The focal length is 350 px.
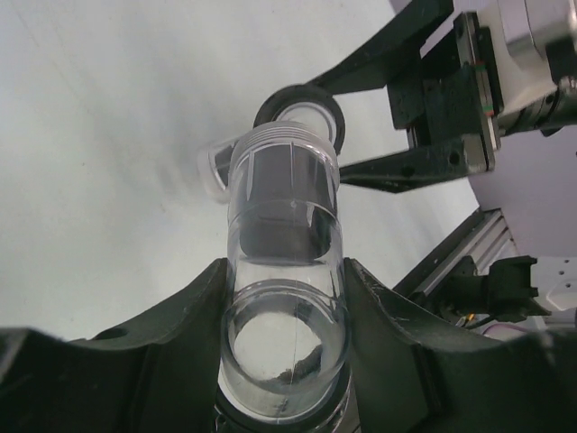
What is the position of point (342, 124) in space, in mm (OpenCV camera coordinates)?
(33, -67, 247)

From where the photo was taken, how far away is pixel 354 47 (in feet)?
2.030

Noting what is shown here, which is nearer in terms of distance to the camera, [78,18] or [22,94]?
[22,94]

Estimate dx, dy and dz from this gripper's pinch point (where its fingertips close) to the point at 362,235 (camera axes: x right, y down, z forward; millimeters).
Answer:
(102, 5, 372)

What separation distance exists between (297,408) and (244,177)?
93 millimetres

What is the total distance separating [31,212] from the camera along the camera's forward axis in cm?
28.3

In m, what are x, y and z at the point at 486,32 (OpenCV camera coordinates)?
(0.103, -0.101, 0.188)

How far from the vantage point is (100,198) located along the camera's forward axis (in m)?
0.319

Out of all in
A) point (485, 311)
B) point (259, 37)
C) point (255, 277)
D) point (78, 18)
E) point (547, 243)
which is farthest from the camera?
point (547, 243)

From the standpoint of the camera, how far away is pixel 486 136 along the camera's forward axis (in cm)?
18.6

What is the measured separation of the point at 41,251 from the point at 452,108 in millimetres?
320

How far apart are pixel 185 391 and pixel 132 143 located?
32.6cm

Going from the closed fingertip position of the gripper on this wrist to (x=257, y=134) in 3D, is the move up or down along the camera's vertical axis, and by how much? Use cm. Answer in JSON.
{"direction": "up", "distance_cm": 5.8}

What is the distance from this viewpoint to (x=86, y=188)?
12.35 inches

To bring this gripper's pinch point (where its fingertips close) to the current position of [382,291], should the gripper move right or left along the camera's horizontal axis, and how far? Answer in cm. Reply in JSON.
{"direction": "right", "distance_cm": 2.8}

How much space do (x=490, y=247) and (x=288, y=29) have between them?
59.0 cm

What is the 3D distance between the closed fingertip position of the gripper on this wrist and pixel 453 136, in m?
0.129

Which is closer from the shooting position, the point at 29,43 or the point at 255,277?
the point at 255,277

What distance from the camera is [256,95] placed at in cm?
46.2

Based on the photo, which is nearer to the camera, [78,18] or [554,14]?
[554,14]

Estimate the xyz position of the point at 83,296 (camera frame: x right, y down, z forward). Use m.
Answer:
(-0.176, 0.063, 0.290)

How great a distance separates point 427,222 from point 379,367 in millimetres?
593

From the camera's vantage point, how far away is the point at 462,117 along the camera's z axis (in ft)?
0.650

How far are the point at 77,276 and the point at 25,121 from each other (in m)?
0.142

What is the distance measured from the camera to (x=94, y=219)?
1.018ft

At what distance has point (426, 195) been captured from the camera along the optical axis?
649 mm

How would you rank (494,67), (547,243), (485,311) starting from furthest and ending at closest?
1. (547,243)
2. (485,311)
3. (494,67)
